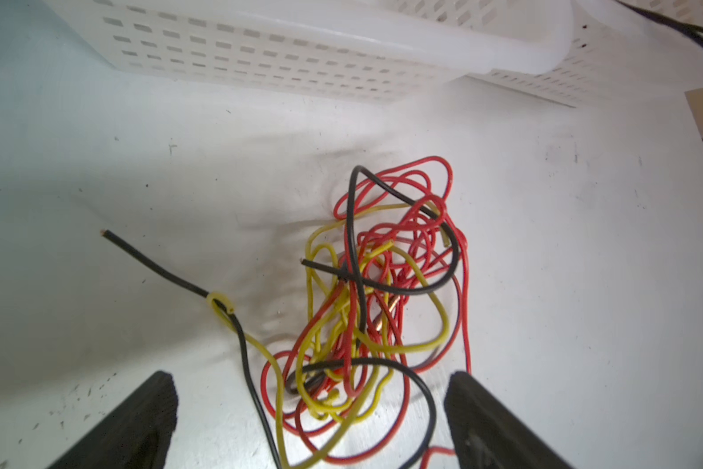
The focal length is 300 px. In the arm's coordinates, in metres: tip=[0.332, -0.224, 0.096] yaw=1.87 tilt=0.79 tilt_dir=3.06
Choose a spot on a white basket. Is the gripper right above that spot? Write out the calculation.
White basket: at (355, 26)
Going straight down, the gripper lands at: (261, 354)
Offset right in the image ≈ 0.008 m
Offset up in the image ≈ 0.111 m
Image right, in the arm's axes = (cos(yaw), sin(yaw)) = (cos(1.87), sin(1.87)) = (-0.295, 0.956)
Image up, in the arm's axes = (-sin(yaw), cos(yaw)) = (-0.956, -0.295)
Move = offset right * image right + offset up * image up = 0.008 * (-0.295, 0.956) + 0.111 * (-0.956, -0.295) = (-0.108, -0.025) m
New position = tip + move = (0.332, -0.224) + (-0.108, -0.025) = (0.224, -0.249) m
Distance to move = sqrt((-0.108)^2 + (-0.025)^2) = 0.111 m
Lined up (within 0.02 m)? 0.111 >= 0.02, so no
